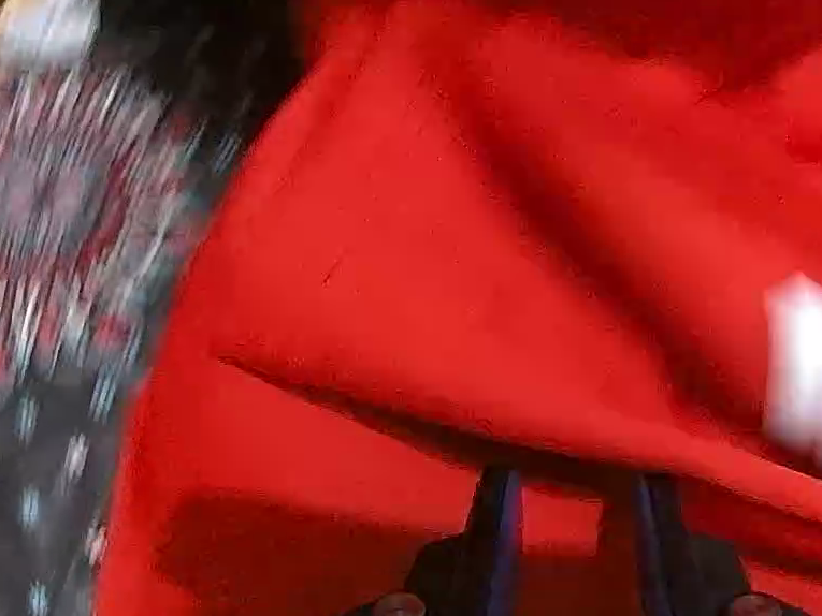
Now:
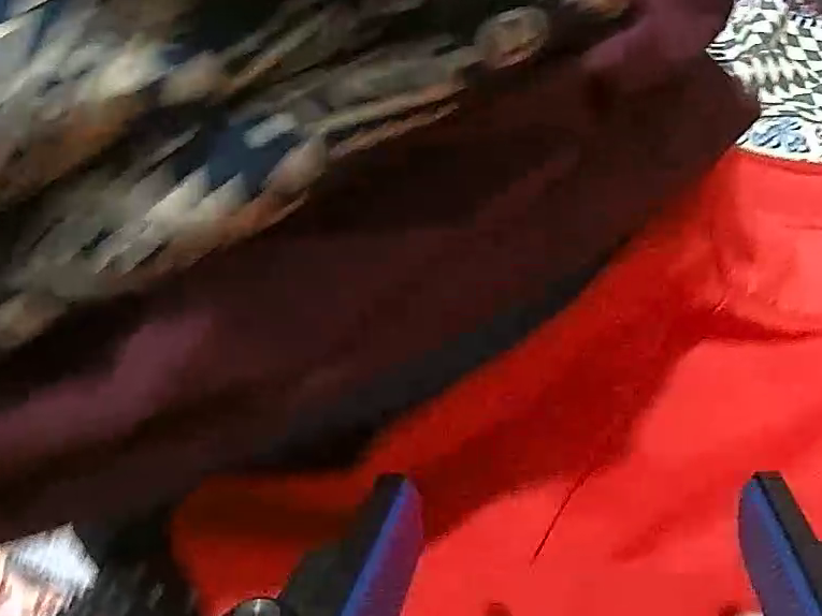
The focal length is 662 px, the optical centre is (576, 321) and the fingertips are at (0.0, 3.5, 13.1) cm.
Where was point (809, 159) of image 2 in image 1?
out of view
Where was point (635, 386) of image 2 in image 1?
[794, 30]
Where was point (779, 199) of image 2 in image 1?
out of view
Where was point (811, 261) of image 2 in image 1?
out of view
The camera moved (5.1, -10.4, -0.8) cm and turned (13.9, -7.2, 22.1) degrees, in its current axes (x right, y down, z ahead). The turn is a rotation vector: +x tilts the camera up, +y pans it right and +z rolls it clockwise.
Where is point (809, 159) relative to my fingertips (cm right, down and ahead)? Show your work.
Match in image 1: out of view, so can't triangulate
Depth ≈ 30.8 cm
Right of the camera ≈ 11.6 cm
Down from the camera ≈ -8.1 cm
From the fingertips = (right, down, depth) − fingertips = (11.6, -8.1, 30.8) − (0.0, 3.5, 13.1) = (11.6, -11.6, 17.7) cm
Is that point where the fingertips would close? no
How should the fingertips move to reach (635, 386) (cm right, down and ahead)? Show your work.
Match in image 1: (794, 30)
Lens distortion: too large to triangulate
Depth ≈ 24.1 cm
Right of the camera = (x − centre x) × depth / focal length = (635 − 576) × 24.1 / 662 = 2.1 cm
Down from the camera = (y − centre y) × depth / focal length = (386 − 321) × 24.1 / 662 = 2.4 cm
From the fingertips = (right, down, depth) − fingertips = (2.1, 2.4, 24.1) − (0.0, 3.5, 13.1) = (2.1, -1.1, 11.0) cm
Is that point where the fingertips would close? no
